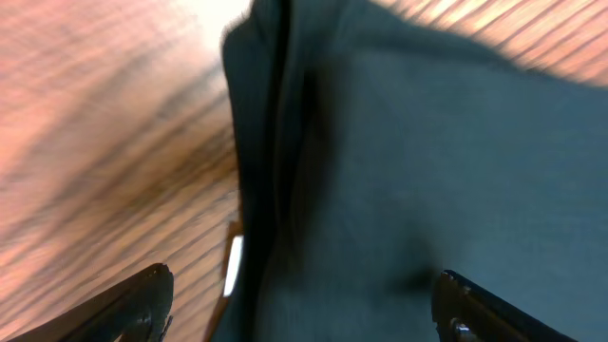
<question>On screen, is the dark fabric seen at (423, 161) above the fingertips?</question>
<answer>Yes.</answer>
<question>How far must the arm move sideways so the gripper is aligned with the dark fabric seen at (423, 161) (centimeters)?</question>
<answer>Maybe 5.3 centimeters right.</answer>
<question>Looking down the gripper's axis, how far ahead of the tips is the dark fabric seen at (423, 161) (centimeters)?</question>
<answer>About 5.3 centimeters, forward only.</answer>
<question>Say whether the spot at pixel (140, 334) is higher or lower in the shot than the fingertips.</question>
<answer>The spot at pixel (140, 334) is lower in the shot.</answer>
